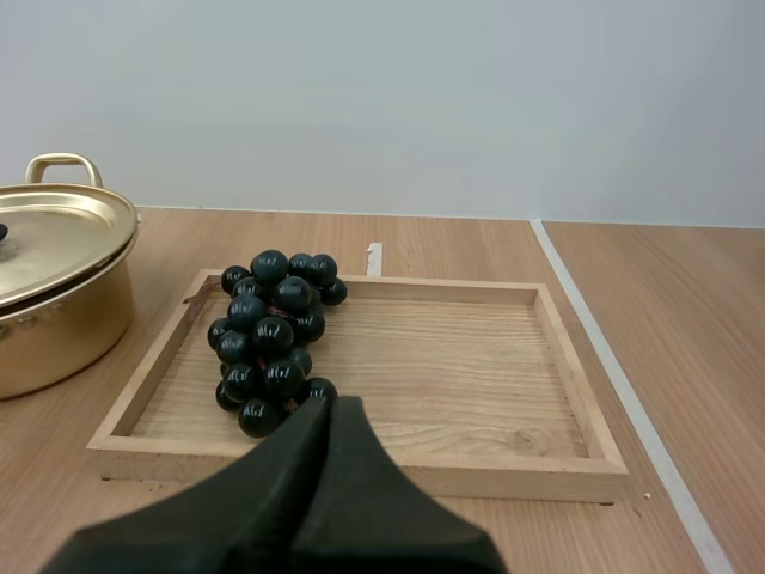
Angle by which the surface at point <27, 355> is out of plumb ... 13°
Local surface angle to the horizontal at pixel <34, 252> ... 7°
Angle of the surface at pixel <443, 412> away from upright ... 89°
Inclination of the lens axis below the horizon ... 35°
